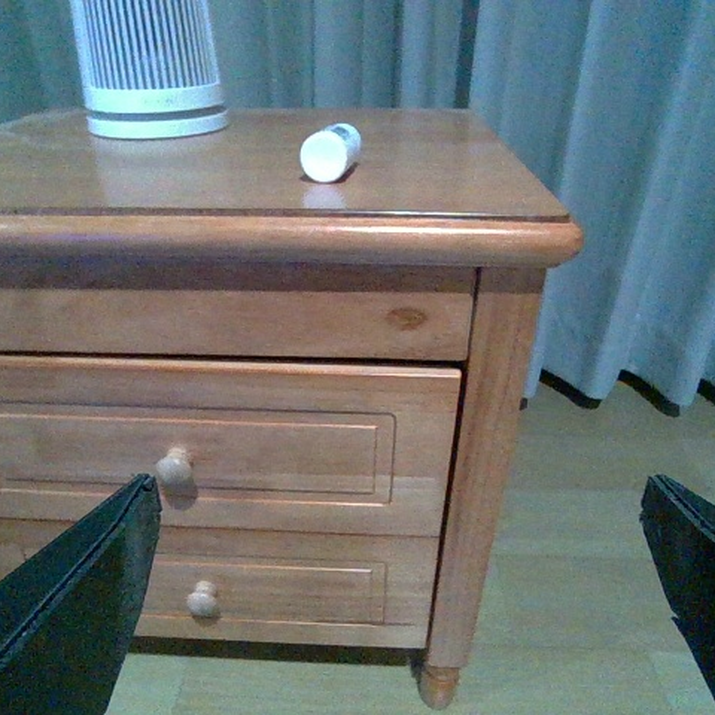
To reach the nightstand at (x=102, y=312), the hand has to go left.
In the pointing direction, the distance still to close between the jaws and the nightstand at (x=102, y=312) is 24.7 centimetres.
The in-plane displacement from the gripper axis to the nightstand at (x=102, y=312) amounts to 15.7 centimetres to the left and 8.1 centimetres down.
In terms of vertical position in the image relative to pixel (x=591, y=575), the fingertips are further up.
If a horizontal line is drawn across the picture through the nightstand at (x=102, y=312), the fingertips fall below it.
